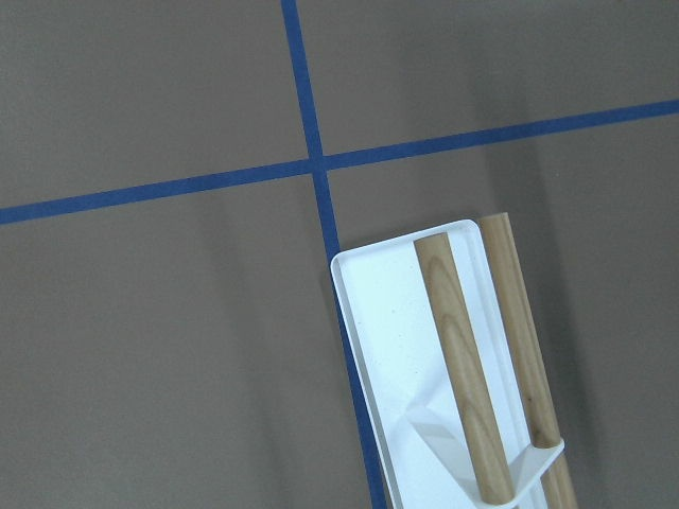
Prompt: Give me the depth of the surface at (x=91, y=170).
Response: about 32.2 centimetres

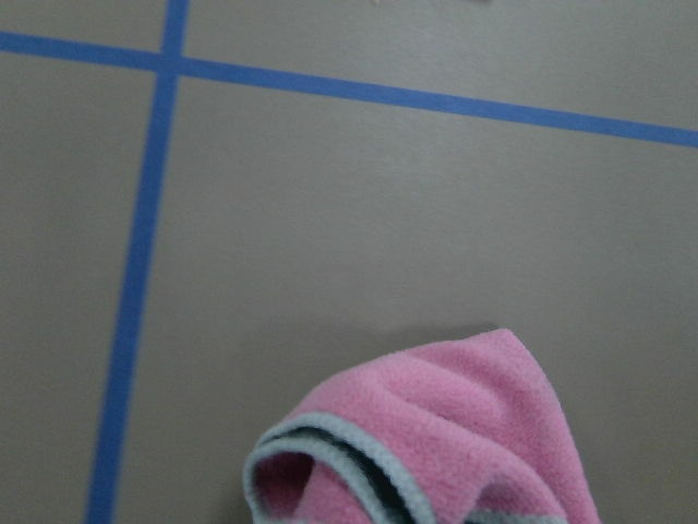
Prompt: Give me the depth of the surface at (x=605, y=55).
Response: about 27.9 centimetres

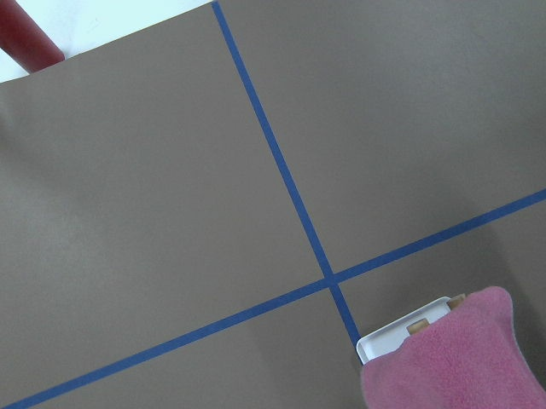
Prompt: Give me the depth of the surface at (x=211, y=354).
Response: about 39.9 centimetres

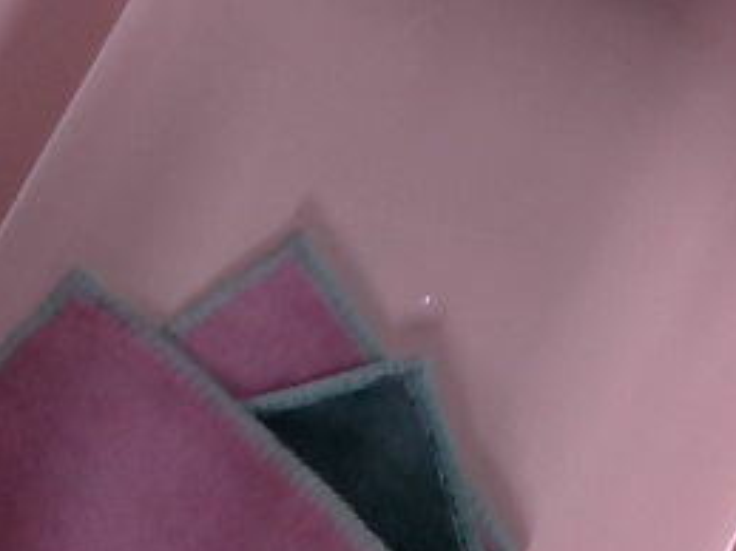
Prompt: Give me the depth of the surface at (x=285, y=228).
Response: about 36.4 centimetres

